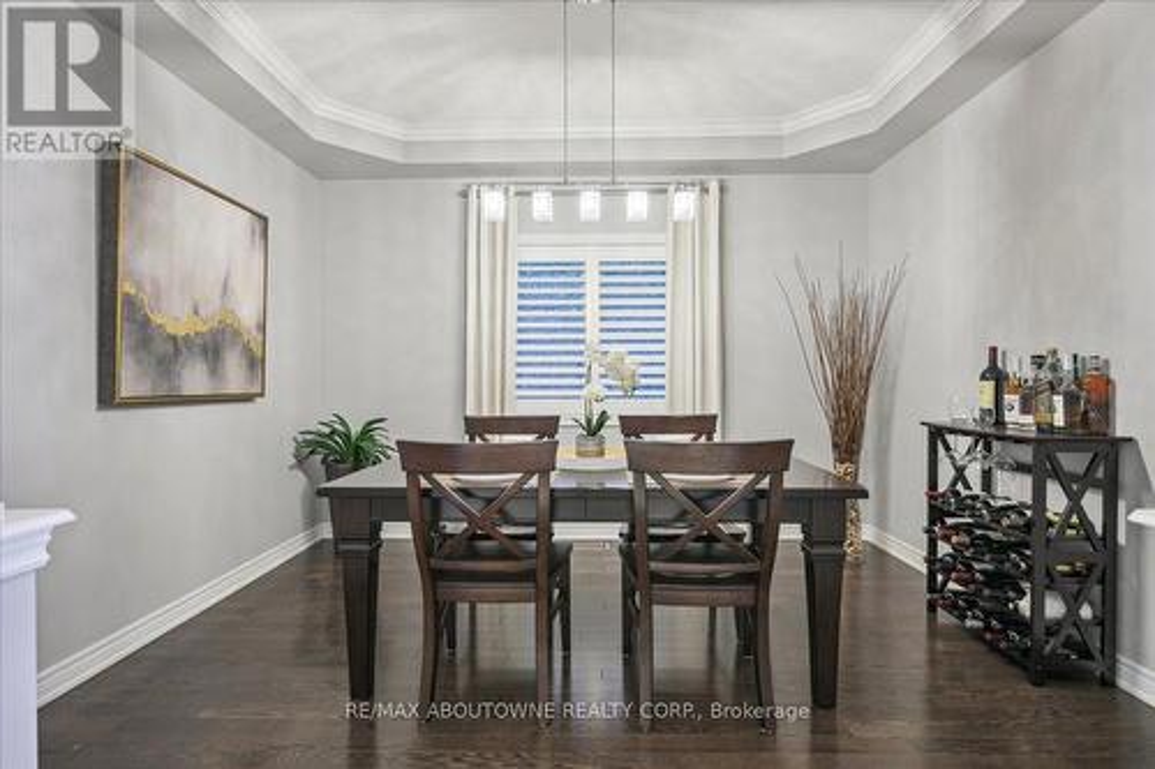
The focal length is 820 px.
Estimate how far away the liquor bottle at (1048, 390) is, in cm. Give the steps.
Opposite edges: (1048, 350), (1047, 431)
Physical span ≈ 32.0 cm
Apparent span = √((1048 − 1047)² + (431 − 350)²) = 81 px
Distance from the camera = focal length × physical span / apparent span = 820 × 32.0 / 81 = 324.0 cm
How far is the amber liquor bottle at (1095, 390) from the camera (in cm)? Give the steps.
Opposite edges: (1098, 355), (1097, 433)
Physical span ≈ 29.3 cm
Apparent span = √((1098 − 1097)² + (433 − 355)²) = 78 px
Distance from the camera = focal length × physical span / apparent span = 820 × 29.3 / 78 = 308.0 cm
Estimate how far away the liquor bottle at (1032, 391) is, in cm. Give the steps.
Opposite edges: (1040, 354), (1034, 428)
Physical span ≈ 30.4 cm
Apparent span = √((1040 − 1034)² + (428 − 354)²) = 74 px
Distance from the camera = focal length × physical span / apparent span = 820 × 30.4 / 74 = 336.9 cm
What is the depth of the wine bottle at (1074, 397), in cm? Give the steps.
Opposite edges: (1071, 354), (1073, 431)
Physical span ≈ 29.5 cm
Apparent span = √((1073 − 1071)² + (431 − 354)²) = 77 px
Distance from the camera = focal length × physical span / apparent span = 820 × 29.5 / 77 = 314.2 cm
